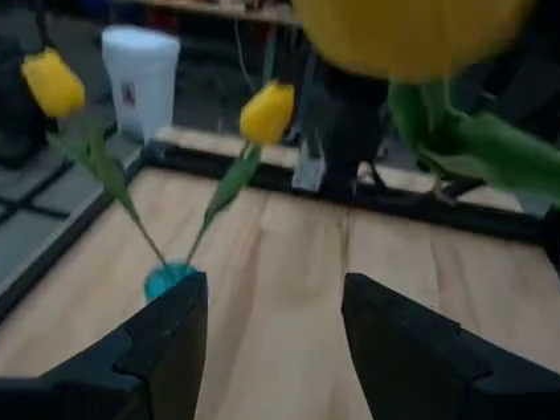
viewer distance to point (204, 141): 89.2 centimeters
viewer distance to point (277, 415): 43.6 centimeters
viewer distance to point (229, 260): 62.0 centimeters
